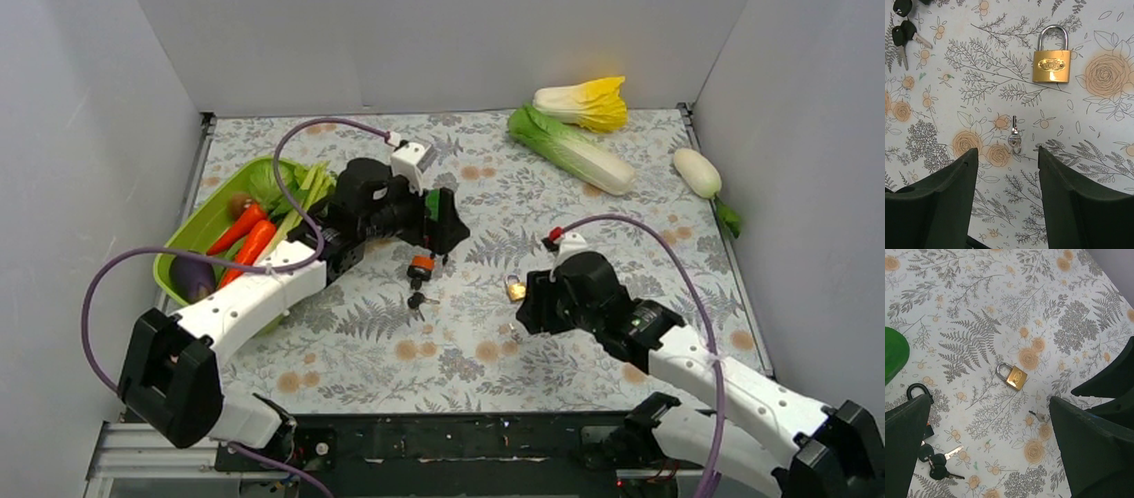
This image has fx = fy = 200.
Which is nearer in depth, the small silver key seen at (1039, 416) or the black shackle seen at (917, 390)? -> black shackle
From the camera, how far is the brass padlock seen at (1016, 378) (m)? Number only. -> 0.370
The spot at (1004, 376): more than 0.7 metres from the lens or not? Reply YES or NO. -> NO
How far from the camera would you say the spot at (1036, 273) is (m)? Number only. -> 0.471
